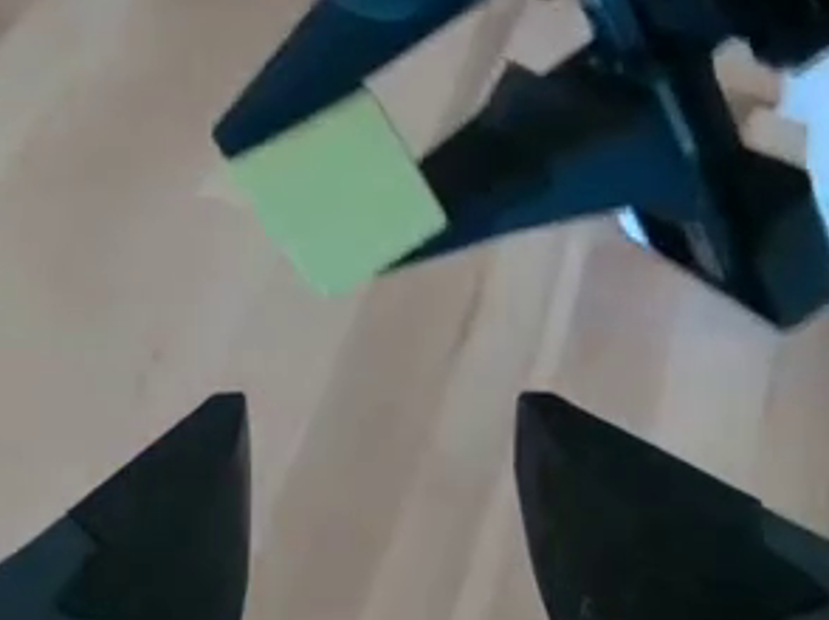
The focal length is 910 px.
Looking at this photo, what's the depth of the green block, in cm? A rough figure will do. Spell it out.
eighteen centimetres
Width across the green block, please. (Unit: cm) A rough figure will do. Spell it out.
three centimetres
